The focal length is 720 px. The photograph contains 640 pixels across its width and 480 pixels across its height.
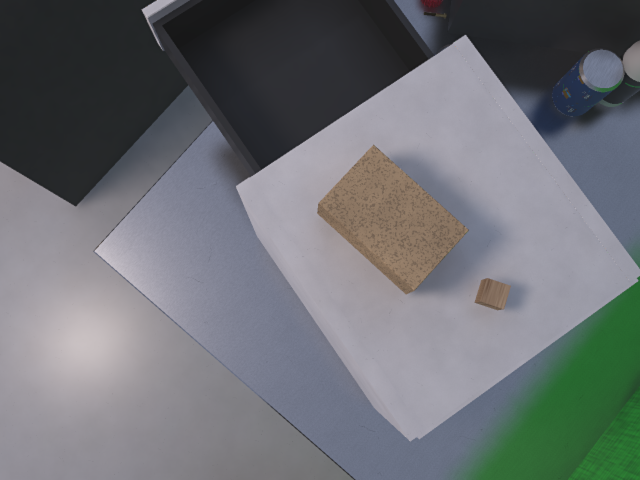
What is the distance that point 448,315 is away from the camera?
29.14 inches

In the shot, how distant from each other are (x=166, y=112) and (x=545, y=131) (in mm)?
1041

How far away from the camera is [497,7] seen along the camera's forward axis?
1.059m

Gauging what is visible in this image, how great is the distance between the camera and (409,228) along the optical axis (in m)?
0.692

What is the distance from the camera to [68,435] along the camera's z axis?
1728mm

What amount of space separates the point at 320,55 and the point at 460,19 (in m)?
0.328

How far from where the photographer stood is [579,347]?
43.22 inches

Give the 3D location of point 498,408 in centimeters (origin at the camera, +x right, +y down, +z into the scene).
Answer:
(26.9, 25.4, 108.2)

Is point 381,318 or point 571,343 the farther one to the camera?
point 571,343

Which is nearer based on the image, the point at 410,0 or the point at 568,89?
the point at 568,89

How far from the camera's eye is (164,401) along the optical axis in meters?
1.745

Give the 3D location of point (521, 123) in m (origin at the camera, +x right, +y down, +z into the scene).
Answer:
(0.216, -0.125, 0.770)

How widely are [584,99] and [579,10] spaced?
128 mm

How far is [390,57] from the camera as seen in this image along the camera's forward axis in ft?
2.934

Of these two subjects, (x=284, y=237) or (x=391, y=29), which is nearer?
(x=284, y=237)

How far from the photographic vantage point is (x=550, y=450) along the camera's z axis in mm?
1075

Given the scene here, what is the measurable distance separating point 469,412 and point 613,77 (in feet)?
1.747
